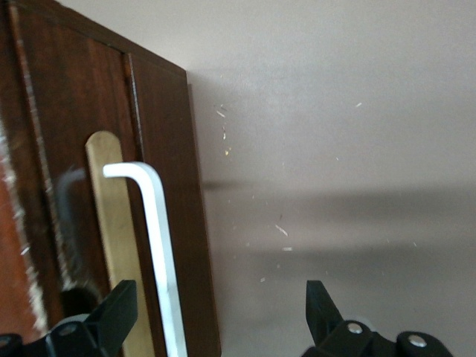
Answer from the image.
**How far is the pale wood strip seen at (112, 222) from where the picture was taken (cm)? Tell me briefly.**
Roughly 17.1 centimetres.

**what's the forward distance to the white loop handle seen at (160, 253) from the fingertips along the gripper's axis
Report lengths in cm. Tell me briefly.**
Roughly 1.1 centimetres ahead of the tips.

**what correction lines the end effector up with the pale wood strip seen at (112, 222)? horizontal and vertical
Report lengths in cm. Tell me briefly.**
Just 6.6 centimetres to the left and 3.7 centimetres up.

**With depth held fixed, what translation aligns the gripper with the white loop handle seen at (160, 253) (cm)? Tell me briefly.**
About 3.8 centimetres to the left and 1.8 centimetres up.

